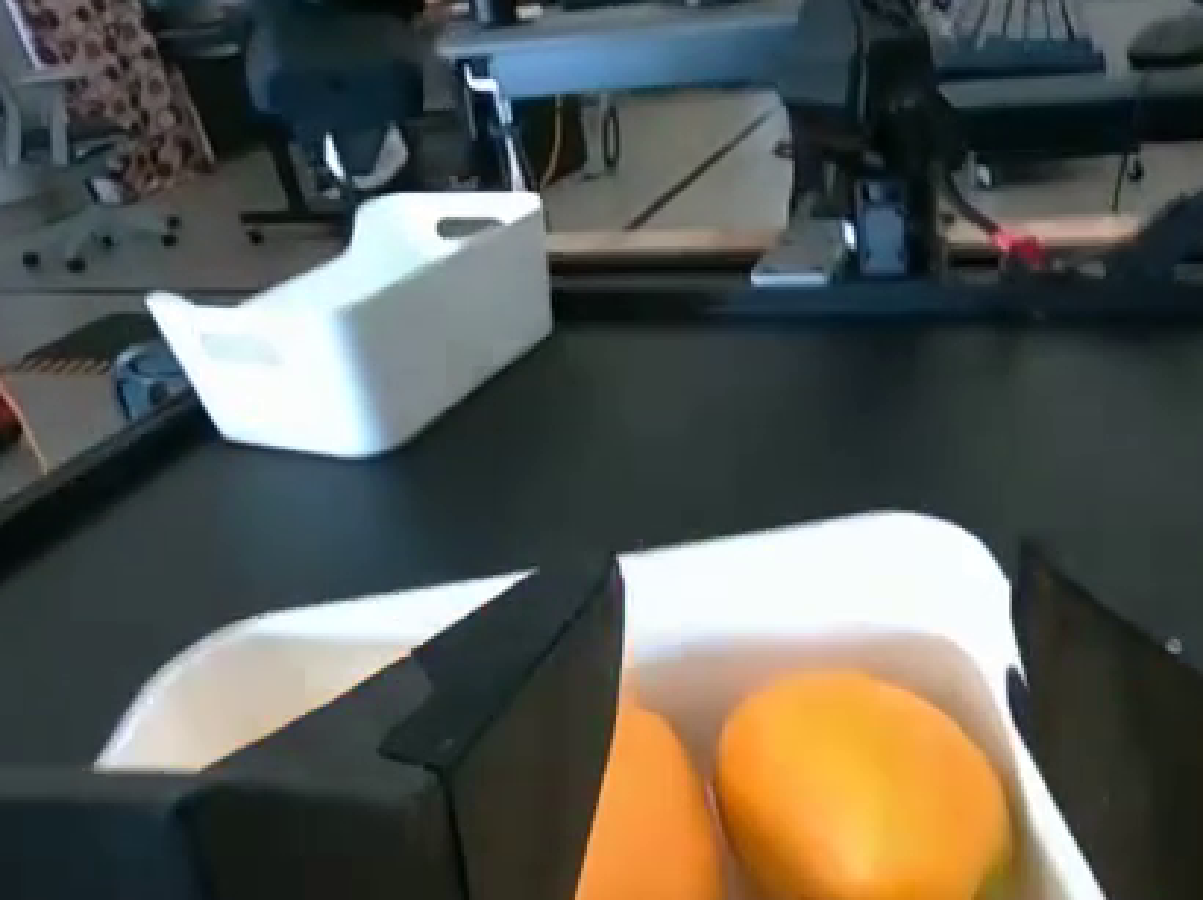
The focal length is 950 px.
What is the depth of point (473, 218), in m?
0.594
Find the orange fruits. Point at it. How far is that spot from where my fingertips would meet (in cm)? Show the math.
Where the fingertips would meet: at (824, 574), depth ≈ 11.0 cm
Orange fruits: at (861, 795), depth ≈ 20.0 cm
Ahead = object depth − fingertip depth = 20.0 − 11.0 = 9.0 cm
Right of the fingertips ≈ 1.6 cm
Down from the fingertips ≈ 6.3 cm
Straight-line distance = √(ahead² + right² + down²) = √(9.0² + 1.6² + 6.3²) = 11.1 cm
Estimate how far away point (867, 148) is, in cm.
54.0
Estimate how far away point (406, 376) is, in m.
0.482
